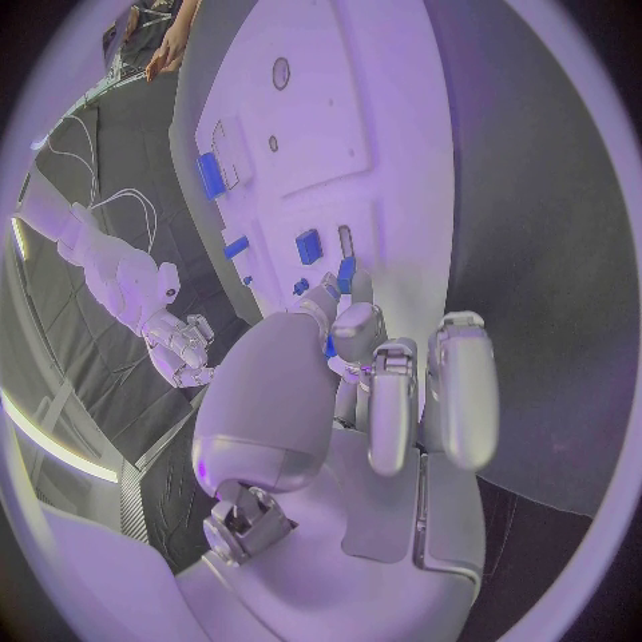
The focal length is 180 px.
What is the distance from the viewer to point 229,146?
0.15 m

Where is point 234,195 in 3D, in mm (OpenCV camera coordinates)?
(-133, -153, 231)

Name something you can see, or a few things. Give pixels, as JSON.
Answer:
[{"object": "board", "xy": [388, 121]}, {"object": "small blue peg", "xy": [331, 344]}]

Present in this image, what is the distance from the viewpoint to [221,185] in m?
0.23

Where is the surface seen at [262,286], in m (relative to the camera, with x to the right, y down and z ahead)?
(-0.103, -0.049, 0.296)

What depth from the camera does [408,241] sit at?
0.11 metres

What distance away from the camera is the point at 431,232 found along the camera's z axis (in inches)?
3.70

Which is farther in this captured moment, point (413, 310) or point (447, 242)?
point (413, 310)

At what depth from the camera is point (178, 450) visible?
0.80 meters

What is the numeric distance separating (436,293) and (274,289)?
0.23m

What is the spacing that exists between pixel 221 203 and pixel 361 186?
0.956 feet

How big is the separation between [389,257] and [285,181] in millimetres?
106

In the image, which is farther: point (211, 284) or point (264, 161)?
point (211, 284)

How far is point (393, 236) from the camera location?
11.3 centimetres

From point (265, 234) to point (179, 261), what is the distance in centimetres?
97.8

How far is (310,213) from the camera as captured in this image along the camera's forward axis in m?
0.15

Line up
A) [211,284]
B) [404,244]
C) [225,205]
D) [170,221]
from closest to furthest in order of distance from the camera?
[404,244] → [225,205] → [170,221] → [211,284]

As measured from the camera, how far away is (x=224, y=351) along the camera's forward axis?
1.23 m
